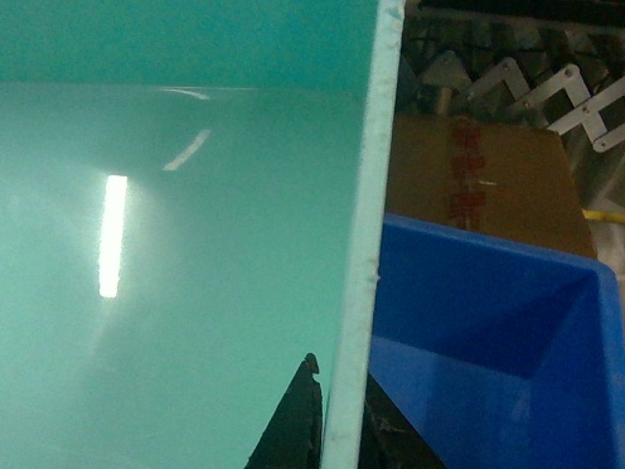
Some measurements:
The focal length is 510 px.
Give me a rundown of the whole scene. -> A teal bin with a smooth, shiny floor fills the left side, and its pale rim runs down the middle of the view. To the right is a deep blue bin, with brown cardboard and a metal scissor-style linkage behind it. Dark gripper tips poke in at the bottom.
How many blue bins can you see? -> There is one blue bin.
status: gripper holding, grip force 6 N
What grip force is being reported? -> 6 N
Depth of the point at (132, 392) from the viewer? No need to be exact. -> 16 cm
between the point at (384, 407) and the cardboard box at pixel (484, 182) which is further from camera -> the cardboard box at pixel (484, 182)
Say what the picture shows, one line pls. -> A close view of a teal bin next to a blue bin, with brown cardboard and metal linkage behind and dark gripper tips at the bottom edge.
